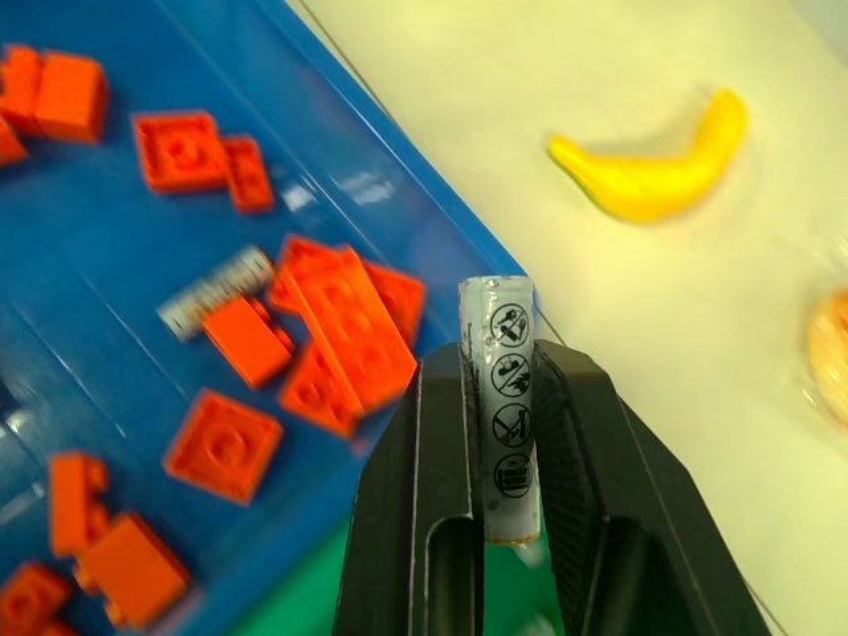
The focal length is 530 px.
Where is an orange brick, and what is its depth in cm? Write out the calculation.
Position in the image: (228, 440)
Endpoints: (182, 427), (267, 468)
Span in the image = √((267 − 182)² + (468 − 427)²) = 94 px
Actual span ≈ 3.4 cm
Distance = focal length × actual span / span in the image = 530 × 3.4 / 94 = 19.2 cm
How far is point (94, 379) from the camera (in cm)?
19.6
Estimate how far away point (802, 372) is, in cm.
30.7
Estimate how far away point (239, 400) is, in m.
0.202
